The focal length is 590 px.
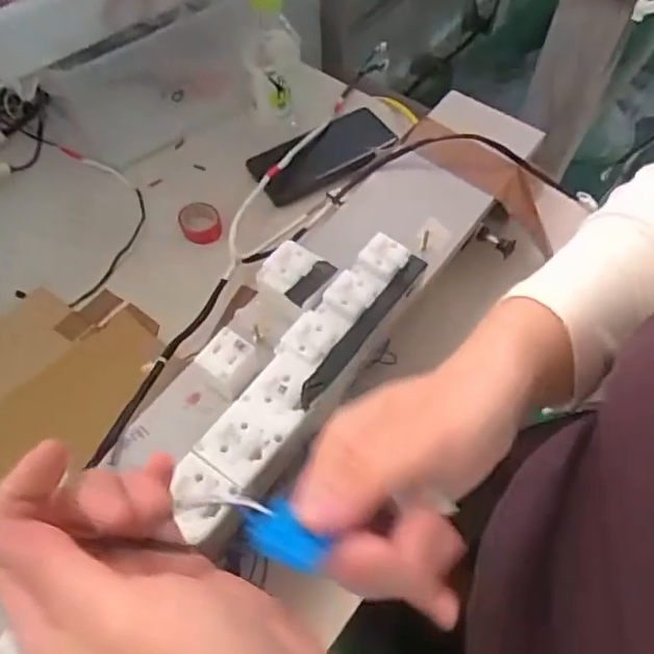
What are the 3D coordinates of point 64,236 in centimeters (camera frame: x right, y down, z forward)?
(-29.4, -10.1, 66.6)

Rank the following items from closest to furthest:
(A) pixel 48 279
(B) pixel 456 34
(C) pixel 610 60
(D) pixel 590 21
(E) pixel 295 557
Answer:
(E) pixel 295 557 < (A) pixel 48 279 < (D) pixel 590 21 < (C) pixel 610 60 < (B) pixel 456 34

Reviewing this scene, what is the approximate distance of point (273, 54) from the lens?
0.677m

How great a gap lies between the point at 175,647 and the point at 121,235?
0.563m

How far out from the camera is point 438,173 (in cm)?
58.4

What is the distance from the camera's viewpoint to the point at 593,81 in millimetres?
1108

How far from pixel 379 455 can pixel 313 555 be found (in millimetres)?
45

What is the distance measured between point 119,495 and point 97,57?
0.519m

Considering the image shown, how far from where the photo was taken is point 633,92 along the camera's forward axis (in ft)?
6.792

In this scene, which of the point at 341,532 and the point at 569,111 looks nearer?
the point at 341,532

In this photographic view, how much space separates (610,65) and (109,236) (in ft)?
3.084

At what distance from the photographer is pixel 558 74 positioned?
1.062 m

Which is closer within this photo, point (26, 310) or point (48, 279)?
point (26, 310)

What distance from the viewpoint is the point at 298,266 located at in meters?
0.471

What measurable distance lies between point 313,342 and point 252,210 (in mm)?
267

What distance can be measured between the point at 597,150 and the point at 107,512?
2335mm

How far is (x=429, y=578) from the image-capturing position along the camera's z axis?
0.237 meters

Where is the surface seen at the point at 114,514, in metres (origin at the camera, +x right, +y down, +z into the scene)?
(-0.074, 0.065, 0.207)

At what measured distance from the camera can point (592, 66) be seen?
3.492 ft

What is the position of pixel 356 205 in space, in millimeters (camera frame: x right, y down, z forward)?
(30, -121, 592)

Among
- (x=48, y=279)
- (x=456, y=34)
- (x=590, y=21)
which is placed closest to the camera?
(x=48, y=279)

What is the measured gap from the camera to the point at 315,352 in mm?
433

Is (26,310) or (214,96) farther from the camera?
(214,96)
